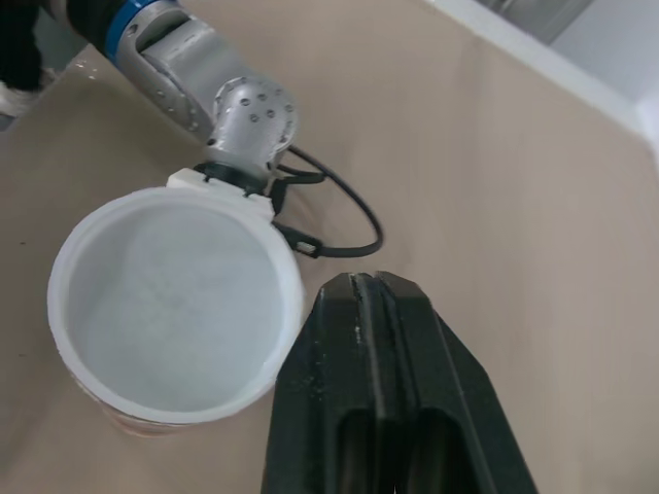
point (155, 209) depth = 119 mm
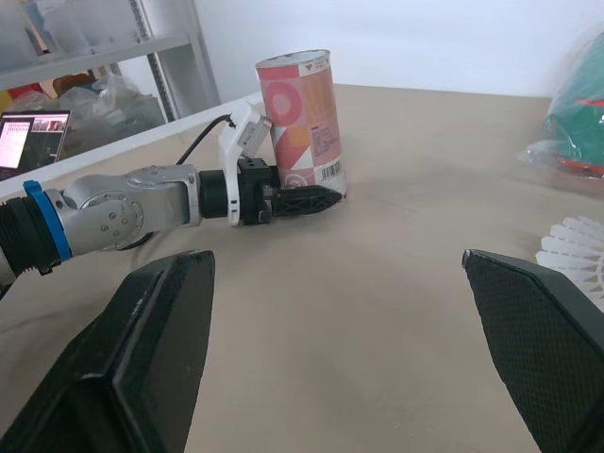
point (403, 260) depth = 282 mm
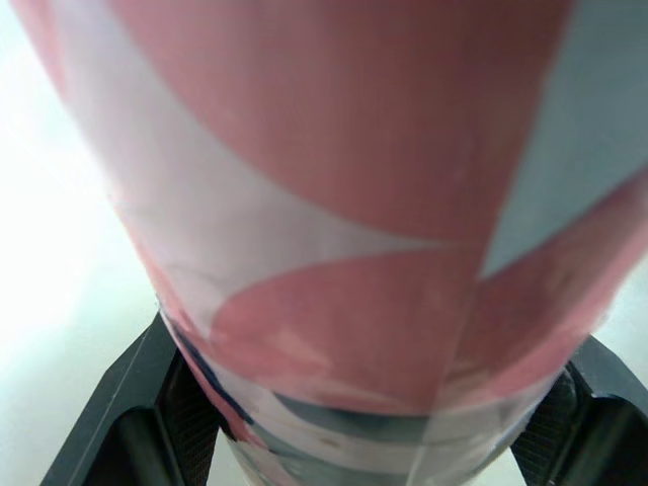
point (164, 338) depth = 70 mm
